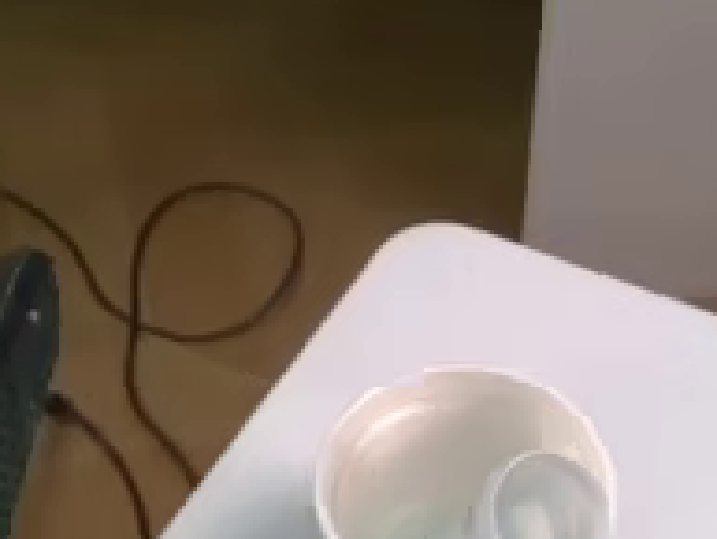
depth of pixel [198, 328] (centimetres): 151
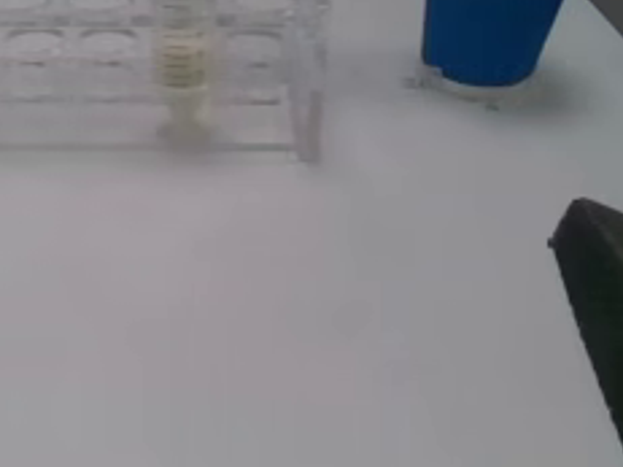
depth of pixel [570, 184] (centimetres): 43
